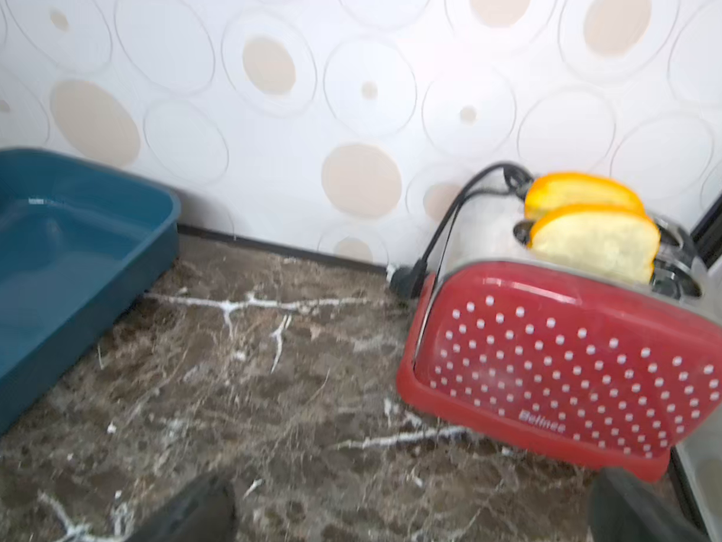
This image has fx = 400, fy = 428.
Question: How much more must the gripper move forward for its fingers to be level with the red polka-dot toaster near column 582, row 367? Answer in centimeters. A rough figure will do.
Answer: 19 centimeters

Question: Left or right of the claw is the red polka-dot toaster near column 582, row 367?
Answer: Right

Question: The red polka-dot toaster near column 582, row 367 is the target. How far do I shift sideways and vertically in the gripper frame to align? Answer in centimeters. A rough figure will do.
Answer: 13 centimeters right, then 12 centimeters down

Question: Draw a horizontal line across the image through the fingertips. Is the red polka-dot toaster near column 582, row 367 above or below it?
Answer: Above

